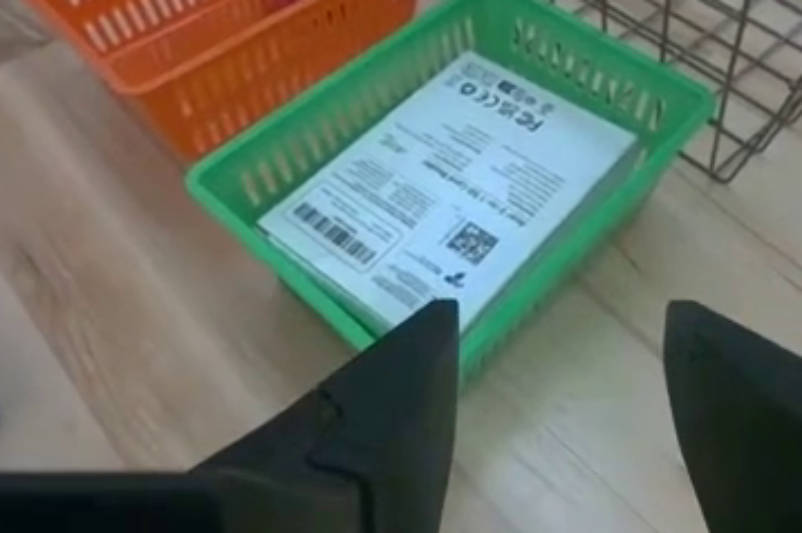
Which way should the orange basket at [157, 19] slide to reach the farther side edge of the photo, right or left? Format: JSON
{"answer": "right"}
When adding a border on one side to centre the orange basket at [157, 19], which side gets the border, right or left? Format: JSON
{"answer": "left"}
